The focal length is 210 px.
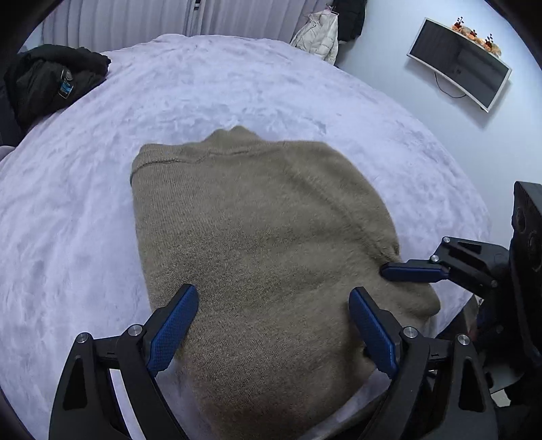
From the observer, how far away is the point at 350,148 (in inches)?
12.40

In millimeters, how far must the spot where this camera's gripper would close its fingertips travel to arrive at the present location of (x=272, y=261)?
15

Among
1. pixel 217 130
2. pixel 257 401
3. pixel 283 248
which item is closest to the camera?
pixel 257 401

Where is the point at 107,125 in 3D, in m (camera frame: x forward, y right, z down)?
(0.239, -0.281, -0.181)

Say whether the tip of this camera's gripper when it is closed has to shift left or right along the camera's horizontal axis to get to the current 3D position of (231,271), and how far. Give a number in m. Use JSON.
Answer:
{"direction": "left", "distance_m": 0.025}

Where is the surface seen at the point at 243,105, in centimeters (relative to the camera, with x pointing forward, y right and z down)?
(33.9, -5.5, -23.7)

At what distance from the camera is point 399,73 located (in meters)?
1.052

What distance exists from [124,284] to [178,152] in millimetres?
134

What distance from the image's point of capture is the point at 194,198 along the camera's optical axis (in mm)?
150

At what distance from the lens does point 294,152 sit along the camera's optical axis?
206mm

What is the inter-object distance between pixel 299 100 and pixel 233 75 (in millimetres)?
195

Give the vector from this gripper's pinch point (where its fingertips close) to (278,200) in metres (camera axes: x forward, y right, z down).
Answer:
(0.035, 0.005, -0.059)

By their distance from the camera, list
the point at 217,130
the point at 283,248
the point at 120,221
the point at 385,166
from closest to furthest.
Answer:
the point at 283,248 < the point at 120,221 < the point at 217,130 < the point at 385,166

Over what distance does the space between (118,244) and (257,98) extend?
0.370 m

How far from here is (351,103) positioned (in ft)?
1.532

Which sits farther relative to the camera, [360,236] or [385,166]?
[385,166]

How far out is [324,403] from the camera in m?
0.090

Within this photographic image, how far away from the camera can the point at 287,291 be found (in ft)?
0.403

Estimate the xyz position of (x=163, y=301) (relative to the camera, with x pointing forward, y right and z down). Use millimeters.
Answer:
(103, -62, 40)

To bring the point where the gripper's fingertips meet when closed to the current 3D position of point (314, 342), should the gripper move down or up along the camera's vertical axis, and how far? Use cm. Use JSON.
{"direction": "down", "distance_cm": 2.8}

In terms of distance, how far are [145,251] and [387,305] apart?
17.2 centimetres

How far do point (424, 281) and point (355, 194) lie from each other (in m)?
0.099

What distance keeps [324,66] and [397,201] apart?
2.795 ft

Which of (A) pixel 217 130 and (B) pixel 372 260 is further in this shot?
(A) pixel 217 130

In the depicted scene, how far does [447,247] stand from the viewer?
0.135m

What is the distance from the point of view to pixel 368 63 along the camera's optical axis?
4.079 ft

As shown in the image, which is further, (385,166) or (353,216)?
(385,166)
